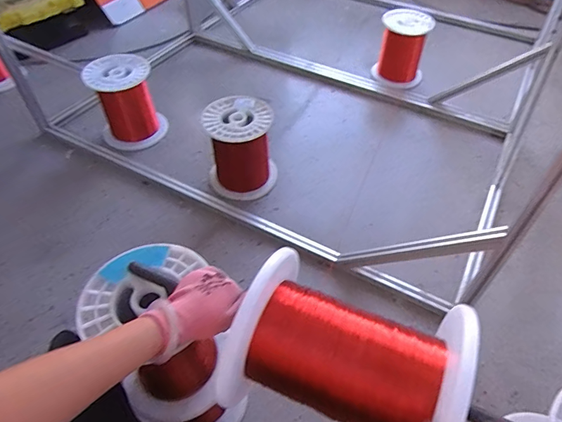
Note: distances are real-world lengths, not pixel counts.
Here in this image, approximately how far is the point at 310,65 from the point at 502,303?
1205mm

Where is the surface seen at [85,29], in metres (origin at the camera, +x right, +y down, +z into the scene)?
(-0.903, -0.842, 1.931)

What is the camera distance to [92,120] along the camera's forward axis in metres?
1.488

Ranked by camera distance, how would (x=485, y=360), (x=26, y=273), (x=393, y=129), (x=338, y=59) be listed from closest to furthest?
(x=485, y=360)
(x=26, y=273)
(x=393, y=129)
(x=338, y=59)

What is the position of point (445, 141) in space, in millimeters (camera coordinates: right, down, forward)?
(595, -251, 1424)

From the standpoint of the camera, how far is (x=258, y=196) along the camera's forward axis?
1.250m

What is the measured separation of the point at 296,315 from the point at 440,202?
0.918 meters

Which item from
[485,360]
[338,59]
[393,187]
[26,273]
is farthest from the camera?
[338,59]

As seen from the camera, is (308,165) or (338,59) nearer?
(308,165)

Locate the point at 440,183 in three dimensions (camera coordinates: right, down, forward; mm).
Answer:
(520, -89, 1286)

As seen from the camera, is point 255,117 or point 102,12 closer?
point 255,117

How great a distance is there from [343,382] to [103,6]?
205.7cm

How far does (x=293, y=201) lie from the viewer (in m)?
1.250

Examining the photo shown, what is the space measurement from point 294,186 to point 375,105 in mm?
555

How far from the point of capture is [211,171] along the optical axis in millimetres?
1295

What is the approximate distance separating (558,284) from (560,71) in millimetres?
624

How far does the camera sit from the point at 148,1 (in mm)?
2067

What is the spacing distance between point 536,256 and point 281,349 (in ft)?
3.172

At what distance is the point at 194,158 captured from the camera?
135.7 cm

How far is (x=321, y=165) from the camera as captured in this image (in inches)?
53.44

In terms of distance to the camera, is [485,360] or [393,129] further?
[393,129]

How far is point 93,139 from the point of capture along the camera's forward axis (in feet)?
4.773

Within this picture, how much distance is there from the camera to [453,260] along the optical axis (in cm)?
106.6
